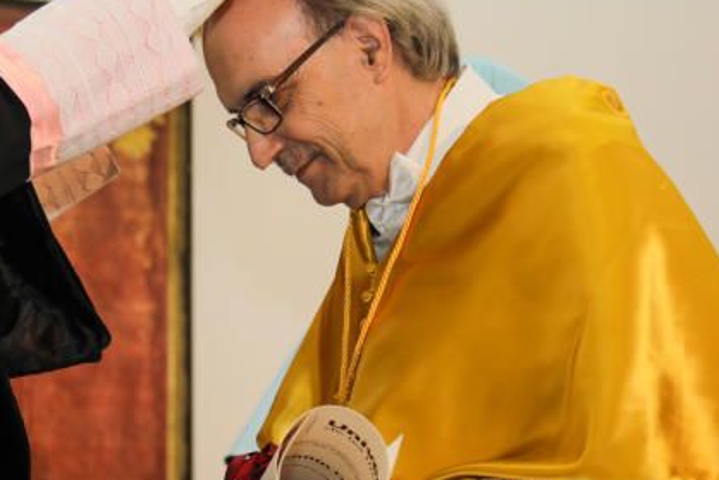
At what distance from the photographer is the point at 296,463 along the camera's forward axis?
7.28 feet

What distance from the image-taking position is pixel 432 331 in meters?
2.51

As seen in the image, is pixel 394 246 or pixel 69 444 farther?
pixel 69 444

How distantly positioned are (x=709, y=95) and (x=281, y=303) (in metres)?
1.66

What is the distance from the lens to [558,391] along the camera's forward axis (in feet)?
7.65

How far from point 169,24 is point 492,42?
11.6ft

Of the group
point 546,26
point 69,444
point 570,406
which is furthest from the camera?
point 546,26

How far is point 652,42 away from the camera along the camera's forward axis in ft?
18.5

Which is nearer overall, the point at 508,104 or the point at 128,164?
the point at 508,104

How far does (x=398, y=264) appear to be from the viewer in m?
2.66

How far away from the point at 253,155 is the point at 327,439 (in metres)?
0.68

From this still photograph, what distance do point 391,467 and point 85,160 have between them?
2.29 ft

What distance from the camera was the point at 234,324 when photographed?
16.2ft

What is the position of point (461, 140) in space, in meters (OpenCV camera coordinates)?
(0.15, -0.15, 2.62)

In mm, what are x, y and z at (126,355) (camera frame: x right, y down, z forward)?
(-645, 321, 4689)

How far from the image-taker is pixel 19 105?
1.82 meters

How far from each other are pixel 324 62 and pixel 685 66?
3.23 m

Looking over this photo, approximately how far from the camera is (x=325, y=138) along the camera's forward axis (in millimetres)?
2662

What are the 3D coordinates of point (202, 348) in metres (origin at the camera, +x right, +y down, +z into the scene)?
(-0.45, 0.31, 4.90)

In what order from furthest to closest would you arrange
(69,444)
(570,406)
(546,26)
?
(546,26) > (69,444) > (570,406)

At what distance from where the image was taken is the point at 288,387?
293 centimetres

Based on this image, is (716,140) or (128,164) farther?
(716,140)

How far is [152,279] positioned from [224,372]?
0.37m
